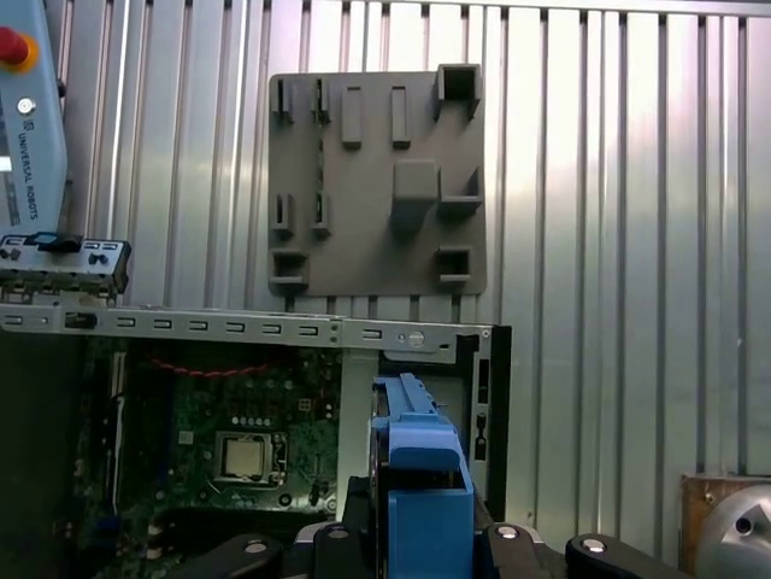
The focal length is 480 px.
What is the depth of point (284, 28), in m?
0.471
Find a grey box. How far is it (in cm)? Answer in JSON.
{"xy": [376, 157], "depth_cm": 45.6}
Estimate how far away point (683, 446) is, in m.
0.451
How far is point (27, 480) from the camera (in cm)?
36.1
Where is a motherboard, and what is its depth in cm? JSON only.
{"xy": [207, 440], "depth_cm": 42.9}
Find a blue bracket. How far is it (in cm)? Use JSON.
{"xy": [429, 519], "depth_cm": 11.2}
